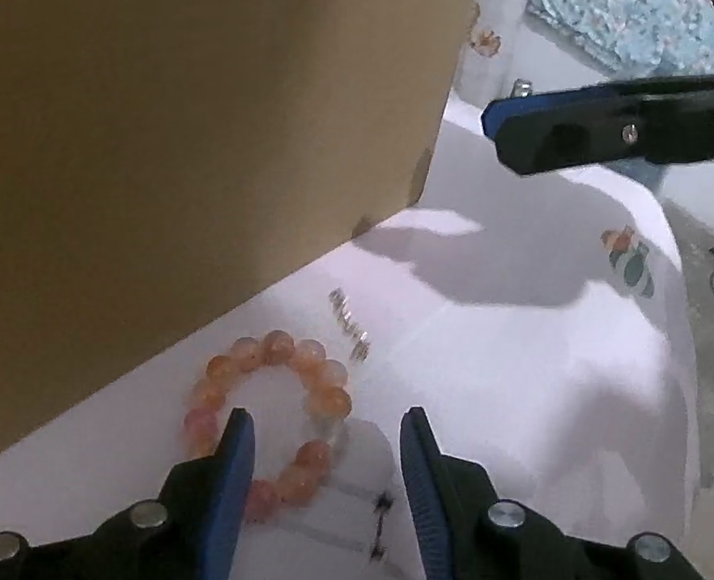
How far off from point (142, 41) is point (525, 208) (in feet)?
0.640

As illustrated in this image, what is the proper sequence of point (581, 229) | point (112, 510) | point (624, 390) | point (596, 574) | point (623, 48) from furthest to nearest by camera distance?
point (623, 48) → point (581, 229) → point (624, 390) → point (112, 510) → point (596, 574)

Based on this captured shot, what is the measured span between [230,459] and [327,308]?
0.077 metres

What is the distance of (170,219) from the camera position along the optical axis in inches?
4.57

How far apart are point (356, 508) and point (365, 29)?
0.129 m

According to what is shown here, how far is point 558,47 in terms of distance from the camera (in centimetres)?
137.6

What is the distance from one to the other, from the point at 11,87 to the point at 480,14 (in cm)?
154.3

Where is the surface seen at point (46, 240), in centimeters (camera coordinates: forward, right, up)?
(9.0, -6.5, 1.1)

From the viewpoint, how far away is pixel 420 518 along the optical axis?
3.52 inches

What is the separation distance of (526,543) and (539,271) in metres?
0.147

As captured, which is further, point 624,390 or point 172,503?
point 624,390

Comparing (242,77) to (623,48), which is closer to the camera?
(242,77)

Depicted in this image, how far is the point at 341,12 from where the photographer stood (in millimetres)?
116

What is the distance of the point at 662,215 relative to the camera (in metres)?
0.266

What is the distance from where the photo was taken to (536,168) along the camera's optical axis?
13.6 centimetres

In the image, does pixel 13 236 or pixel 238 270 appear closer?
pixel 13 236

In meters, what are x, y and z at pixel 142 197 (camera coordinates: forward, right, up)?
(0.105, -0.049, 0.022)

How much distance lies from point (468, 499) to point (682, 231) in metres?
1.609

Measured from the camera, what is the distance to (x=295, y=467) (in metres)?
0.119

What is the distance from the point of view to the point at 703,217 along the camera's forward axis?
4.372 feet

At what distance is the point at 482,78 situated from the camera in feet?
4.630

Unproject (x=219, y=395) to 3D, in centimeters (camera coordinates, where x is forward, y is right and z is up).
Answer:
(13.0, -3.7, -2.9)

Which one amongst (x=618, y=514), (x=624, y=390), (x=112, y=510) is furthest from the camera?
(x=624, y=390)
